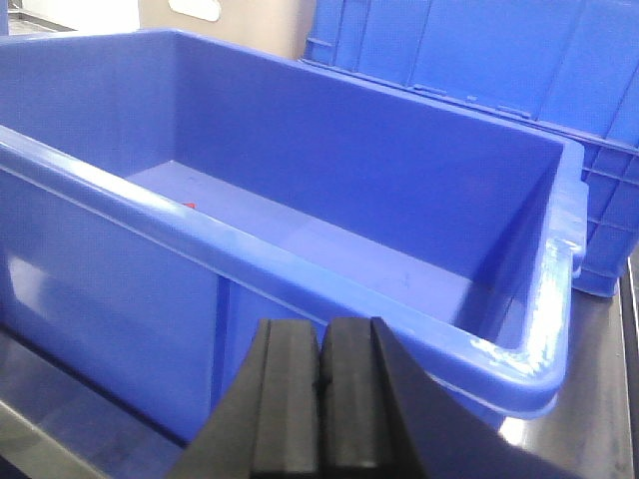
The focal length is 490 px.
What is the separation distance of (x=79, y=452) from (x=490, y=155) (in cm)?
40.3

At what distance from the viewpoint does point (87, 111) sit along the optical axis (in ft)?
1.702

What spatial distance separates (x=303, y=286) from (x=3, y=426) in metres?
0.222

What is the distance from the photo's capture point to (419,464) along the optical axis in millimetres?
63

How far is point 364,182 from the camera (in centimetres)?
54.2

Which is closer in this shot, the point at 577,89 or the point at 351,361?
the point at 351,361

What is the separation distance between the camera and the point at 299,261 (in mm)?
204

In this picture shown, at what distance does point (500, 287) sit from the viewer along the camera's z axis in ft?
1.502

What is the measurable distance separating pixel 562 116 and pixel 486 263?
164mm

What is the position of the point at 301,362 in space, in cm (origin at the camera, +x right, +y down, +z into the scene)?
(-0.4, 2.7, 9.5)

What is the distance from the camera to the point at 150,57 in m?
0.569

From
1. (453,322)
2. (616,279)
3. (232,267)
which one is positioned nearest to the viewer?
(232,267)

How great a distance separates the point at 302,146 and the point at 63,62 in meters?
0.249

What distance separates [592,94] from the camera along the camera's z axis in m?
0.476

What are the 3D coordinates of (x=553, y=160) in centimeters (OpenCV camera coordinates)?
(20.7, -5.7, 44.4)

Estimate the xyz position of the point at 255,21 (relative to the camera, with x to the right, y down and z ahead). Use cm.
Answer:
(-7.7, -24.1, 58.8)

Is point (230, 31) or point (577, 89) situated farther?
point (230, 31)

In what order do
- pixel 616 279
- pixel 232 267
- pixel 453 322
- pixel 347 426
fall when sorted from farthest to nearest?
pixel 616 279 → pixel 453 322 → pixel 232 267 → pixel 347 426

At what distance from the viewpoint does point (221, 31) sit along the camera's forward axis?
60.9cm

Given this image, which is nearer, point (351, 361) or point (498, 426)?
point (351, 361)

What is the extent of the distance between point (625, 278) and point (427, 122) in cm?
30.2

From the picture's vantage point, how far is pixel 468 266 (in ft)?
1.708

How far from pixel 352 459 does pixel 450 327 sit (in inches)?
4.60
